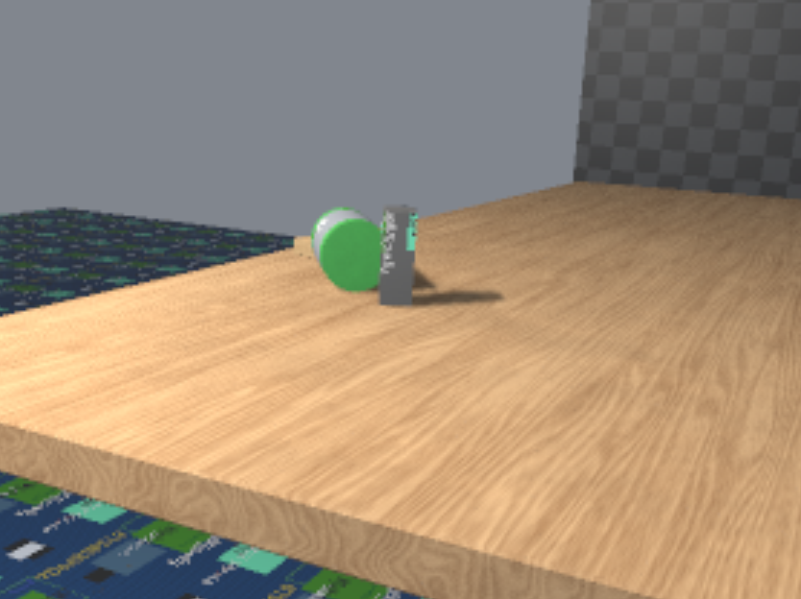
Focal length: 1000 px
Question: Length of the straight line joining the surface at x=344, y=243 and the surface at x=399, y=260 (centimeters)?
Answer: Approximately 7 centimetres

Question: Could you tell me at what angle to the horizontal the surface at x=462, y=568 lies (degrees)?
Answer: Approximately 90°

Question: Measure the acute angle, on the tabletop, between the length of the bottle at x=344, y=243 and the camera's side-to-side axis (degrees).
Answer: Approximately 80°

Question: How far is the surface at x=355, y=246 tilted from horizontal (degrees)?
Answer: Approximately 90°

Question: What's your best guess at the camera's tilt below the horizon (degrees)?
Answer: Approximately 12°

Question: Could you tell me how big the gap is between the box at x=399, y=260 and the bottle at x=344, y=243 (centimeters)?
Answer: Approximately 2 centimetres

